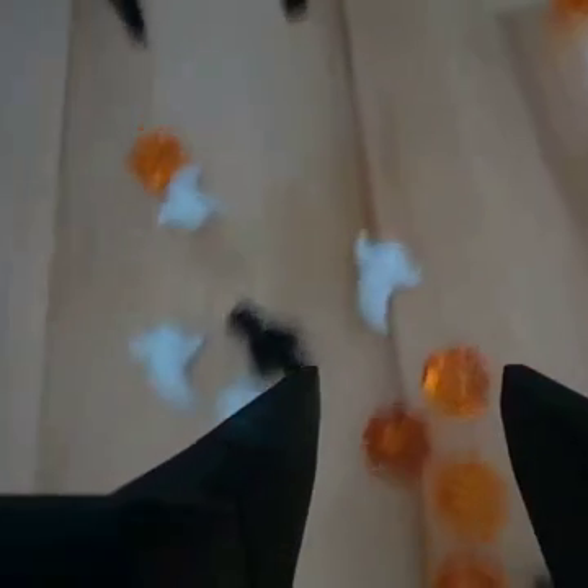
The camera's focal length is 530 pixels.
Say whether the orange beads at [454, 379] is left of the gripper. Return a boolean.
False
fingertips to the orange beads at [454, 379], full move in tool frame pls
Right by 2.1 cm, down by 3.0 cm and forward by 5.6 cm
